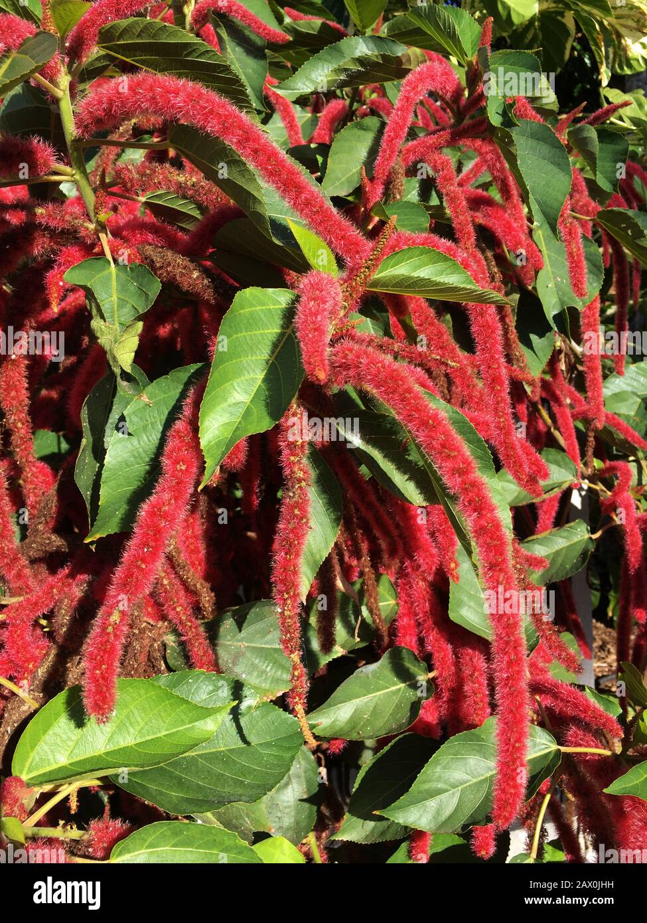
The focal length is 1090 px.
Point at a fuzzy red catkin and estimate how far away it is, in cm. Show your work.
Pixel: (486, 549)
Endpoints: (368, 350), (519, 804)
Size in pixels = √((519 − 368)² + (804 − 350)²) = 478 px
Actual size ≈ 24.6 cm
Depth = focal length × actual size ÷ size in pixels = 1090 × 24.6 ÷ 478 = 56.1 cm
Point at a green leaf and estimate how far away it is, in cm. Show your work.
Pixel: (115, 738)
Endpoints: (14, 755), (230, 707)
Size in pixels = √((230 − 14)² + (755 − 707)²) = 221 px
Actual size ≈ 12.6 cm
Depth = focal length × actual size ÷ size in pixels = 1090 × 12.6 ÷ 221 = 62.1 cm
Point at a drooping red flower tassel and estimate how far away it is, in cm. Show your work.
Pixel: (139, 566)
Endpoints: (89, 712), (191, 427)
Size in pixels = √((191 − 89)² + (712 − 427)²) = 303 px
Actual size ≈ 15.7 cm
Depth = focal length × actual size ÷ size in pixels = 1090 × 15.7 ÷ 303 = 56.5 cm
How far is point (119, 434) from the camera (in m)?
0.636
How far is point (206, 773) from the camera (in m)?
0.659
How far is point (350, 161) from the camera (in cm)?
77.7
